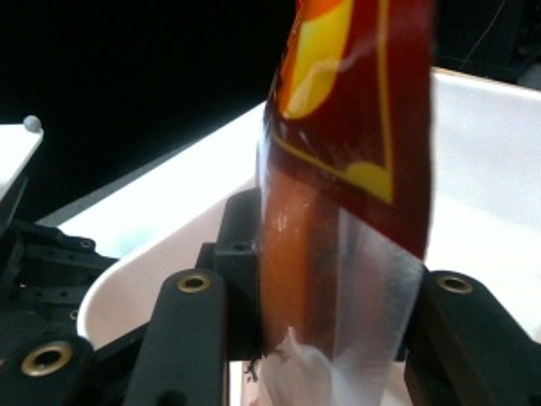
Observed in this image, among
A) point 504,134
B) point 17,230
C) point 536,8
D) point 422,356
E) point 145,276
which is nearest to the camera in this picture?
point 422,356

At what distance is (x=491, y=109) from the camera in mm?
221

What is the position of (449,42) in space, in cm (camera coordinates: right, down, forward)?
(58.3, -52.2, 128.4)

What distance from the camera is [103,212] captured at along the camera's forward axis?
1.131 feet

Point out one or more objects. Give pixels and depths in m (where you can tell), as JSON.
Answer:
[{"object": "tray", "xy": [514, 170], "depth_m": 0.228}, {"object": "bag", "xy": [350, 98]}]

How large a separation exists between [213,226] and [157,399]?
0.145 meters

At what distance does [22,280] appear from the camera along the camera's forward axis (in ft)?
0.617

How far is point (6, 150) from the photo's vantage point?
0.505 feet

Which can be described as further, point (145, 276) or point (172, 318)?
point (145, 276)

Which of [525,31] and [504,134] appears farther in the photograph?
[525,31]

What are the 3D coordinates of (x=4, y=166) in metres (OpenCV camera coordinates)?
(-0.100, -0.014, 0.145)

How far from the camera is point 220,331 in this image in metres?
0.061

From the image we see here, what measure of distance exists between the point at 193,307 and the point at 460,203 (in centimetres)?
24.8

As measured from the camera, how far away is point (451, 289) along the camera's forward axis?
0.074 metres

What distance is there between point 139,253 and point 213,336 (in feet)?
0.392

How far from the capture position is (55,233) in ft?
0.680

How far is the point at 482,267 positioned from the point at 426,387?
19.9cm

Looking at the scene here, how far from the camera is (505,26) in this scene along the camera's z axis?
1.245m
